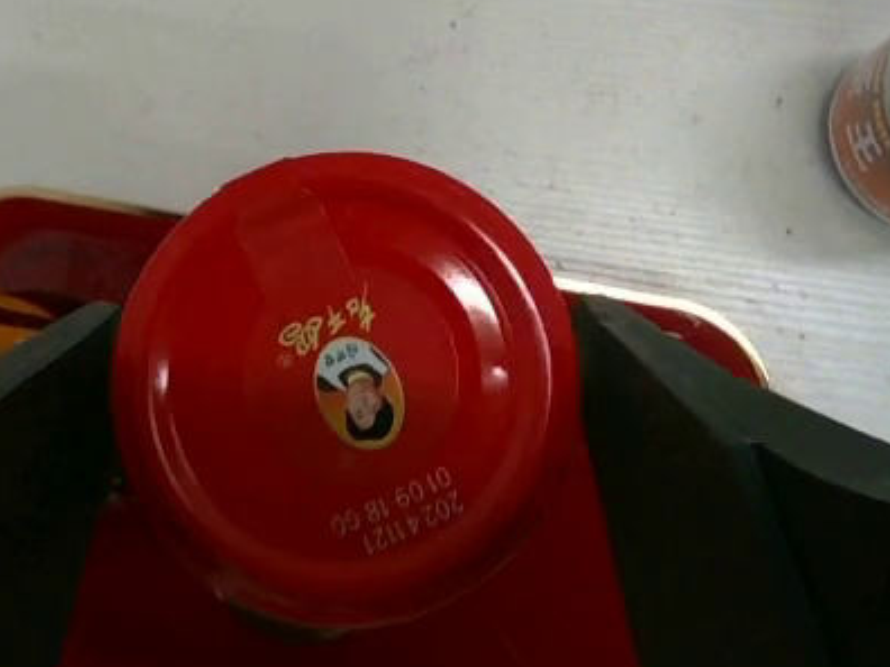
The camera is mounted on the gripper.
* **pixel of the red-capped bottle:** (340, 389)
